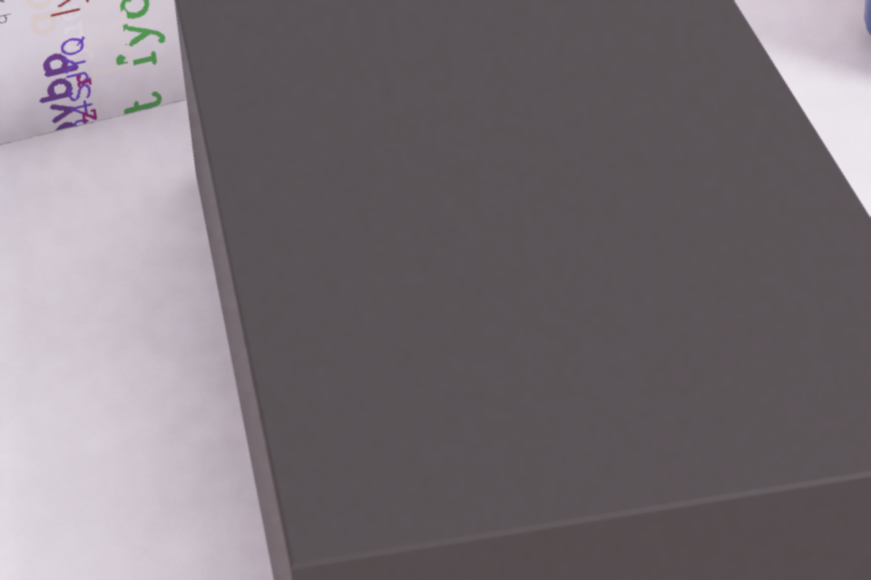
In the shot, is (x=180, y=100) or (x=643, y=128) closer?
(x=643, y=128)

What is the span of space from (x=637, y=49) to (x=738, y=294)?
0.111 metres

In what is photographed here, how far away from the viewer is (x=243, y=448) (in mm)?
564

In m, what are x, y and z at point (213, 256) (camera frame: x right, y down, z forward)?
(-0.061, -0.009, 0.613)

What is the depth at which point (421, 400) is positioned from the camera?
0.471 m

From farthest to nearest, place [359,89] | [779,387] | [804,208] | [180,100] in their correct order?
[180,100]
[359,89]
[804,208]
[779,387]

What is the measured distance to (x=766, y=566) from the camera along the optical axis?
0.456m

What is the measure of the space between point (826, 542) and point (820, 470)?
17 millimetres

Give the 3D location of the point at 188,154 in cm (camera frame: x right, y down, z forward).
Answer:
(-7.5, -4.1, 67.7)

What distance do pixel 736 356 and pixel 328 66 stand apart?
15.9 cm

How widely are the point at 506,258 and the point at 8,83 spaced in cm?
22.6

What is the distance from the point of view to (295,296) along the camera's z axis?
1.650ft

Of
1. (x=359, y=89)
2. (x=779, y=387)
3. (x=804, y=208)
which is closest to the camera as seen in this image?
(x=779, y=387)

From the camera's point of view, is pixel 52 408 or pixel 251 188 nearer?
pixel 251 188

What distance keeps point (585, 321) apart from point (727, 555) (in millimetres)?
67

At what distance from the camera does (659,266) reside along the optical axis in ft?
1.662

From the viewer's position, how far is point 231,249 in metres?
0.519

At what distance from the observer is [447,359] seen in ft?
1.582

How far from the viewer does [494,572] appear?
442mm

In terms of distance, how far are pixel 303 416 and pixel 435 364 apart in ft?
0.106

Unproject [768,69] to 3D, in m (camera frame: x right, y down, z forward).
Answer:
(0.086, -0.057, 0.575)

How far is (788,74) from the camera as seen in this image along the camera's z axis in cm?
70.1
